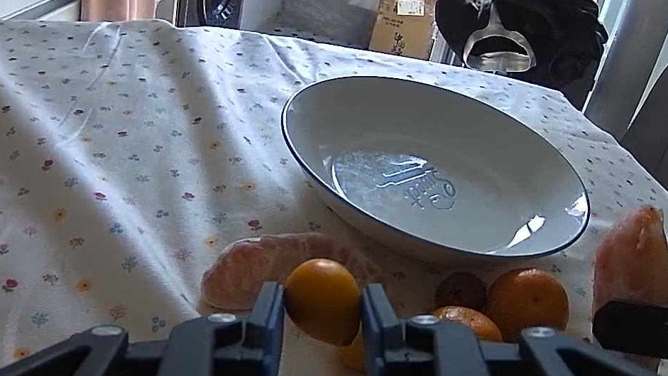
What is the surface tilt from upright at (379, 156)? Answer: 83°
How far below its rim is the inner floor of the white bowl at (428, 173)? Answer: 3cm
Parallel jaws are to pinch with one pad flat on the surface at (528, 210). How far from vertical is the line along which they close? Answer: 32°
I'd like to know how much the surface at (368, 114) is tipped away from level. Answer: 33°
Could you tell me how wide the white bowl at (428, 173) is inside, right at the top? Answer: 19cm
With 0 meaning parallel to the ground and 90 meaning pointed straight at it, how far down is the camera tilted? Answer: 34°
